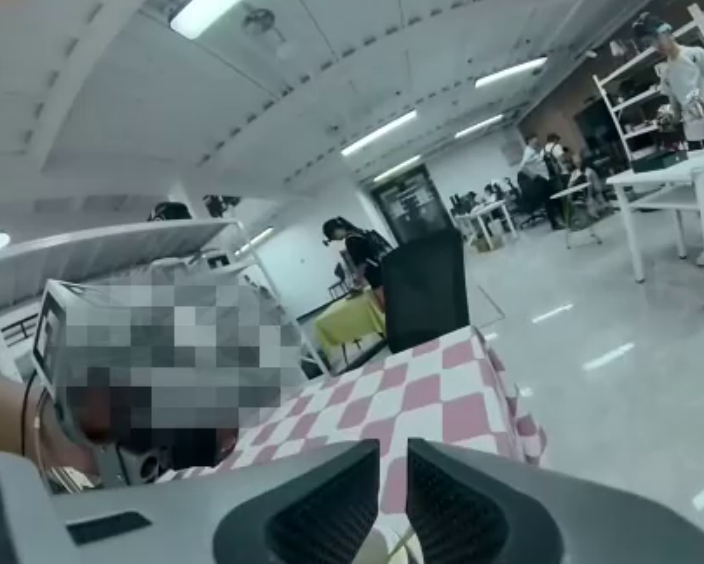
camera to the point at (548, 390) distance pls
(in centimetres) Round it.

That's 108cm.

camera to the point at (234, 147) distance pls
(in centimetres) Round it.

That's 292cm.

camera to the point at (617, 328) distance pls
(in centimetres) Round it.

That's 108cm.

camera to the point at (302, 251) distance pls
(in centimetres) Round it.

That's 486cm.

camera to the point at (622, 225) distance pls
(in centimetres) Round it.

That's 220cm.

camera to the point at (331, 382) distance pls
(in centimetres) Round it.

That's 67cm.

